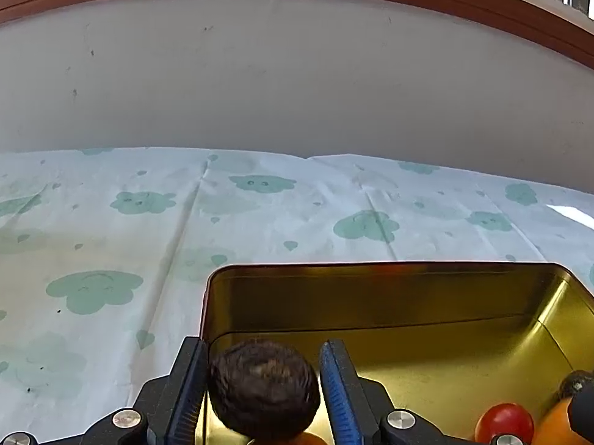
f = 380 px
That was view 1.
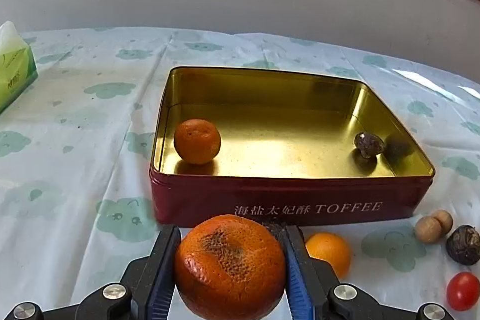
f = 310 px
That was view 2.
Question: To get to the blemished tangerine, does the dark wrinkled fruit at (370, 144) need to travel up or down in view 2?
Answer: down

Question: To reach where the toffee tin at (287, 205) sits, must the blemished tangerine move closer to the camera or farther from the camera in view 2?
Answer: farther

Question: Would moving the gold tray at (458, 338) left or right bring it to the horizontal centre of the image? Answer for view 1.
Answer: left

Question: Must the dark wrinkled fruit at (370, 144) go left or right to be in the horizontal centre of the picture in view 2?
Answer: left

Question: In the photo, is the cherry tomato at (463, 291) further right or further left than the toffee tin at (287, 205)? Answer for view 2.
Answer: right

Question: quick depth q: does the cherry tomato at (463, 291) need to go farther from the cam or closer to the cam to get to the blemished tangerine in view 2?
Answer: closer

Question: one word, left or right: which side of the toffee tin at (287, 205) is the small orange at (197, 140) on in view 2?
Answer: left

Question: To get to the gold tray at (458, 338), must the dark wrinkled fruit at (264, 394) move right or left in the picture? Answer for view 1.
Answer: right

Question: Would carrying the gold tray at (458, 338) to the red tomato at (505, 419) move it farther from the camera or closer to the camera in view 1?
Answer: closer

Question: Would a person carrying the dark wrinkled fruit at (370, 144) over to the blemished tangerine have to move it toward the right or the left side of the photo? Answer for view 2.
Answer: left

